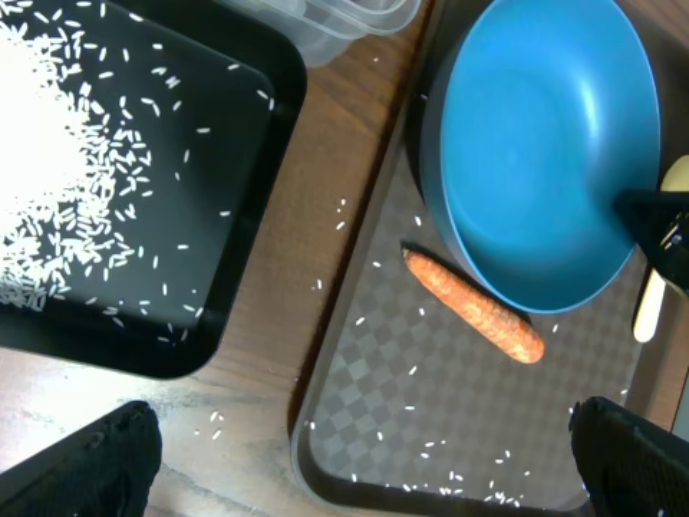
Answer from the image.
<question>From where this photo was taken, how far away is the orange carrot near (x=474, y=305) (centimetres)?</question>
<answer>32.2</answer>
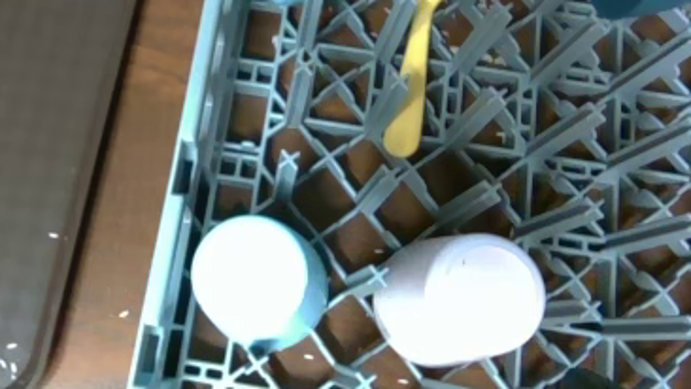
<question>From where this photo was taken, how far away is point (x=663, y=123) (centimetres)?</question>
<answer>45.3</answer>
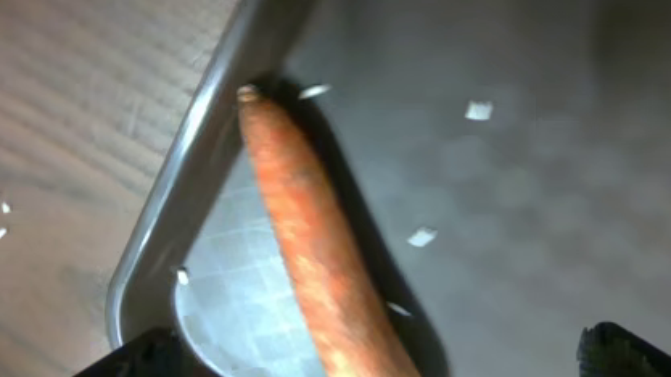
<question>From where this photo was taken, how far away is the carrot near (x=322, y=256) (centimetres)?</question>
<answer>14.0</answer>
